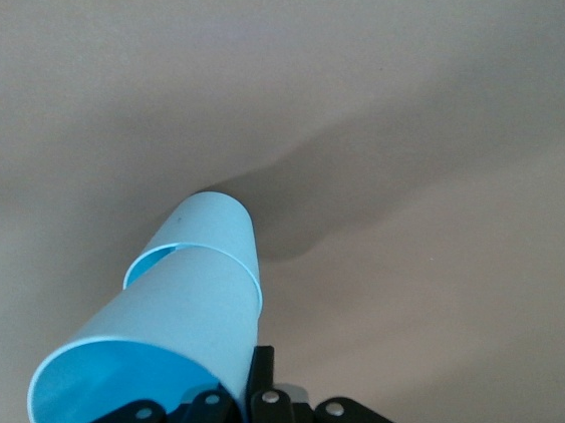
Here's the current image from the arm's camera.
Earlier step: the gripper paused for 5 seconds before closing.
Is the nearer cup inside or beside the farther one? Inside
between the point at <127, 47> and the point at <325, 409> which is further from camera The point at <127, 47>
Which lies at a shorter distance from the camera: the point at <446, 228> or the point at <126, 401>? The point at <126, 401>
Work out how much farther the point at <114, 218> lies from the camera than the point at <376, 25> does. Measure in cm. 5.1 cm
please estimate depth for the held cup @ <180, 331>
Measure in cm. 12.3 cm
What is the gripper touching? Cup
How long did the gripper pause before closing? It paused for 5 seconds.
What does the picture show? Two light blue cups, one tucked into the other, are at a black gripper over a plain greyish surface.
